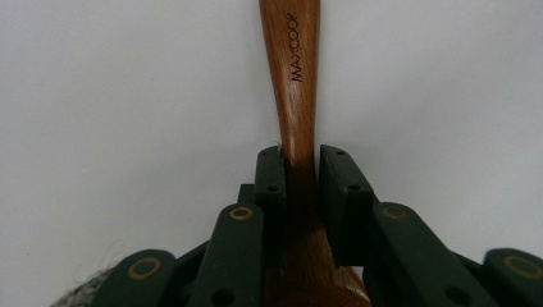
<question>If you stretched a string from the wooden spoon handle @ (297, 96) straight to the spot at (121, 230), how long would it be, in cm?</question>
<answer>8.8 cm</answer>
<question>If you stretched a string from the spot at (520, 86) straight to the spot at (377, 102), how long would it be, in cm?</question>
<answer>5.9 cm</answer>
<question>If you stretched a string from the spot at (469, 65) straight to the spot at (305, 241), how long would it be, in cm?</question>
<answer>9.8 cm</answer>
<question>If you stretched a string from the spot at (320, 63) straight to the spot at (315, 220), how long would it be, in cm?</question>
<answer>6.3 cm</answer>
<question>How far is the wooden spoon handle @ (297, 96) from where the picture was taken, in cm?</question>
<answer>8.9 cm</answer>
<question>What's the camera's distance to the spot at (520, 86), in cm?</question>
<answer>11.3 cm</answer>
